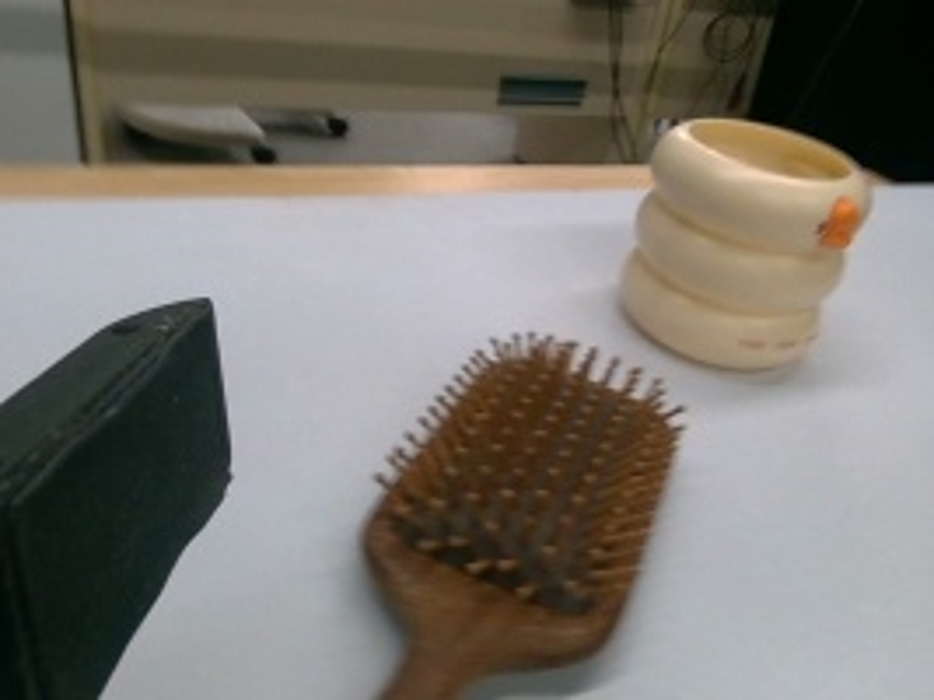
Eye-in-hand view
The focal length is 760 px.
Question: Set the gripper width for the cup: how wide is it? Round it.
Answer: 4 inches

